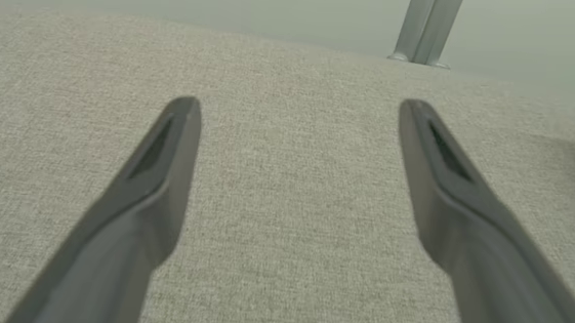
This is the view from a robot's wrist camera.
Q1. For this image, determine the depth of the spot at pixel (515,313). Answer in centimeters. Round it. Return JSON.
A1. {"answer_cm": 7}

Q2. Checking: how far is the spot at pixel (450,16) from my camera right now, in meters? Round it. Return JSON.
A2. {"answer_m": 0.73}

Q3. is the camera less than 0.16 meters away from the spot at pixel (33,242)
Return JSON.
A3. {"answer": false}

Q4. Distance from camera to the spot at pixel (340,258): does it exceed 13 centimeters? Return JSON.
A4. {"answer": true}

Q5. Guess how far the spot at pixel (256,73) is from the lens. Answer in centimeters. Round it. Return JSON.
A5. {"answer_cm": 38}

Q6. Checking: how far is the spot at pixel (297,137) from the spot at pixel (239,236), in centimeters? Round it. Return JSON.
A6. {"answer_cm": 9}

